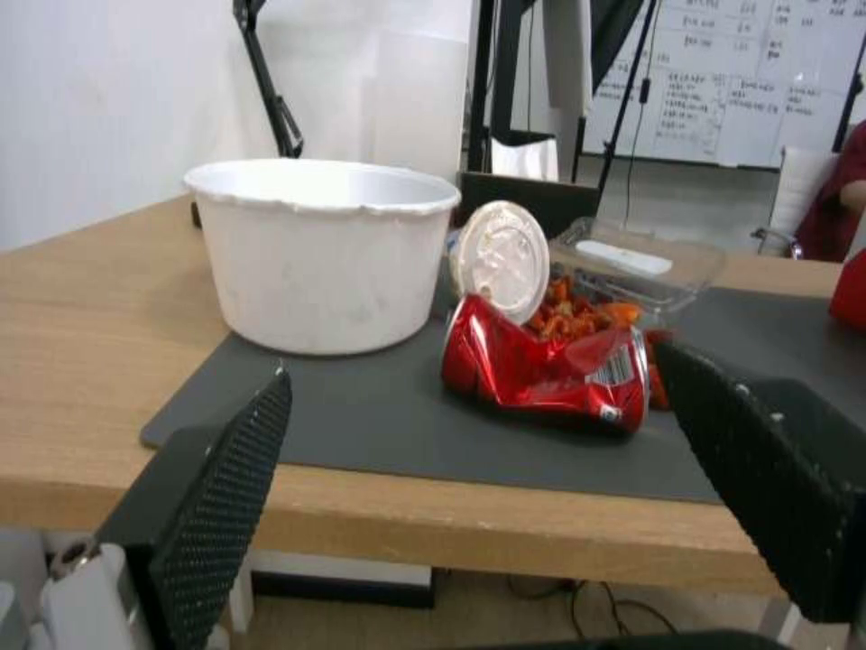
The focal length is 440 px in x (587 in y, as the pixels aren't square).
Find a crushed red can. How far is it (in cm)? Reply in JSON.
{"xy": [494, 362], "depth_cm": 28.8}
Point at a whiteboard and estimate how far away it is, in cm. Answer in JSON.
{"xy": [750, 75], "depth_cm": 232.4}
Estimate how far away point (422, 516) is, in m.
0.215
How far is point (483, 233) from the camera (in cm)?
37.9
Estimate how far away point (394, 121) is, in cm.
74.3
